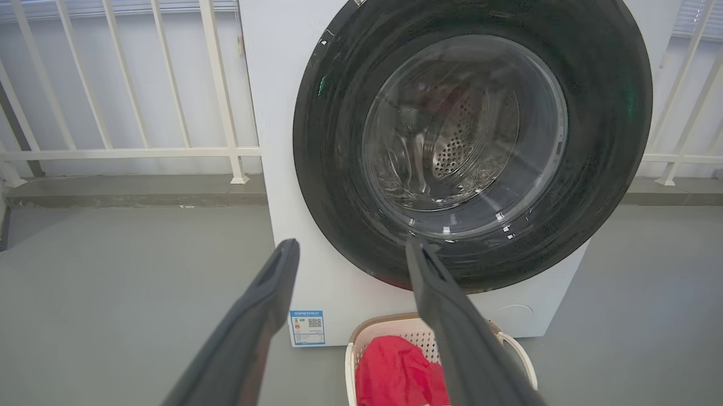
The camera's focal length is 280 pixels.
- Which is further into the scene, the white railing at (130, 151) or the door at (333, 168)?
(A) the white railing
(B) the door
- A
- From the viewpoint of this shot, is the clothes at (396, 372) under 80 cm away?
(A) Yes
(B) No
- A
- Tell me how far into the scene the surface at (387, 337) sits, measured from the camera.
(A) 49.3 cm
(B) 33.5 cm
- A
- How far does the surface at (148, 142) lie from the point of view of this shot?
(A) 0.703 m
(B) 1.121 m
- B
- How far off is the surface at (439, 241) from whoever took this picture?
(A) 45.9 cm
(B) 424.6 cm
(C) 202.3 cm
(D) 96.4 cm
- A
